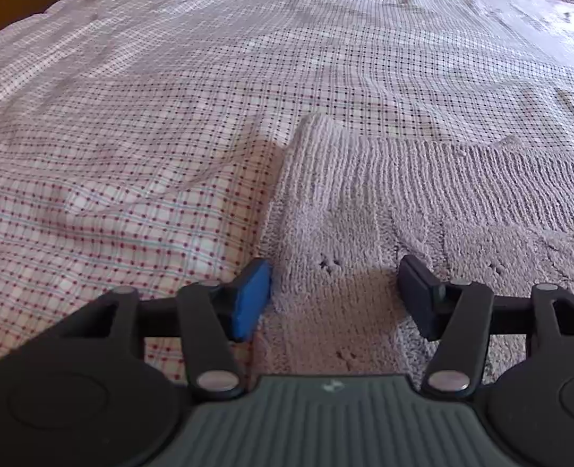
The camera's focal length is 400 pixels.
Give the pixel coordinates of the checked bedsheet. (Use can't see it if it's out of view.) [116, 110]
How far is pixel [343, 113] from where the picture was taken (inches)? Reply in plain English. Around 10.8 inches.
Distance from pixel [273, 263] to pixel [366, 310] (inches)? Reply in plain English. It comes to 1.7 inches.
